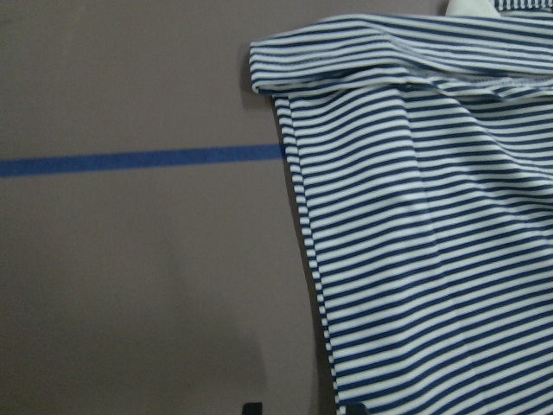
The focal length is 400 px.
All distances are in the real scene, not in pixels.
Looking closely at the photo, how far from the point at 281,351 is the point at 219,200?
0.087 meters

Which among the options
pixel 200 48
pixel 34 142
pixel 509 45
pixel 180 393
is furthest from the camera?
pixel 509 45

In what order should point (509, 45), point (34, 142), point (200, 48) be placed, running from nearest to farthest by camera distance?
1. point (34, 142)
2. point (200, 48)
3. point (509, 45)

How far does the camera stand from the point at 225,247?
21.8 centimetres

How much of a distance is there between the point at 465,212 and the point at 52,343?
0.238 metres

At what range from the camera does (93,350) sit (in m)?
0.194

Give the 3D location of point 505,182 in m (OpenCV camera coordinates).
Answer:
(0.144, -0.017, 0.253)

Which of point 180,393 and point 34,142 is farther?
point 34,142

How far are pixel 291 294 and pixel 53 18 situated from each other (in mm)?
216

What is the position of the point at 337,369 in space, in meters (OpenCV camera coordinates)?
(0.031, 0.081, 0.205)

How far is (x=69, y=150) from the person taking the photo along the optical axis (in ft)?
0.720

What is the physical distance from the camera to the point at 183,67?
0.802 feet

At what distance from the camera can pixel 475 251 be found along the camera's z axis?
0.242 m

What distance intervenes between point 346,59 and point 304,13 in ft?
0.171

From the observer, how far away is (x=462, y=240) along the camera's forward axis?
0.795 ft

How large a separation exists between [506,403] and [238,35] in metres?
0.268

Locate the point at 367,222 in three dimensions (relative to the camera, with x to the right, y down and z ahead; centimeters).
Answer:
(5.1, 0.7, 22.8)

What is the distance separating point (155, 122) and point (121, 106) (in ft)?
0.070

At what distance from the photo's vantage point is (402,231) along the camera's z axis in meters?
0.227

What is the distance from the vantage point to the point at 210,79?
24.5cm

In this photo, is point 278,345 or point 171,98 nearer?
point 278,345

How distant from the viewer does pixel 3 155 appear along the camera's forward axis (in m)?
0.213

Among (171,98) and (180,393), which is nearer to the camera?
(180,393)
